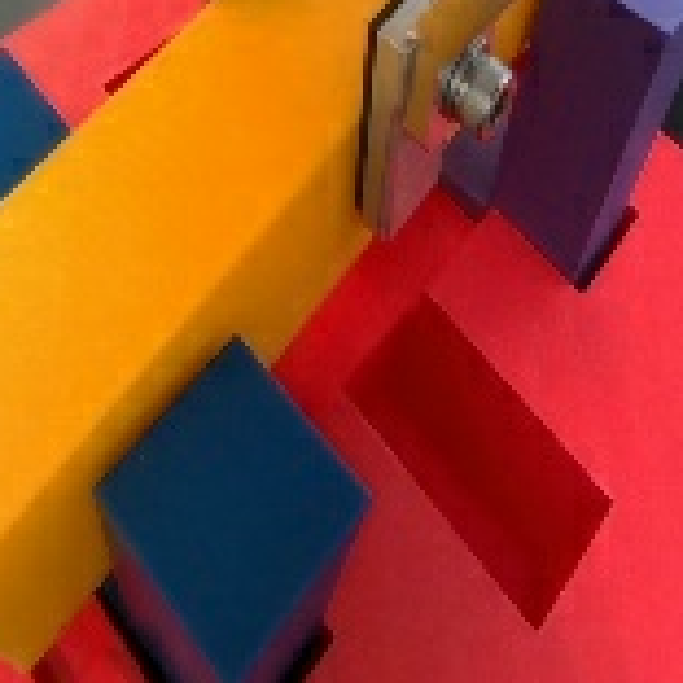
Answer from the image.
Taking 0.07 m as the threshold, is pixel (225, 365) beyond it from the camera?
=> yes
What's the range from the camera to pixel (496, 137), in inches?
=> Estimated at 8.9 in.
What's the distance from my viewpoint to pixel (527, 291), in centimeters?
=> I'd estimate 19.7 cm.
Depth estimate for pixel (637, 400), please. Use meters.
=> It's 0.188 m away.
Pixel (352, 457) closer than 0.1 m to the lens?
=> no
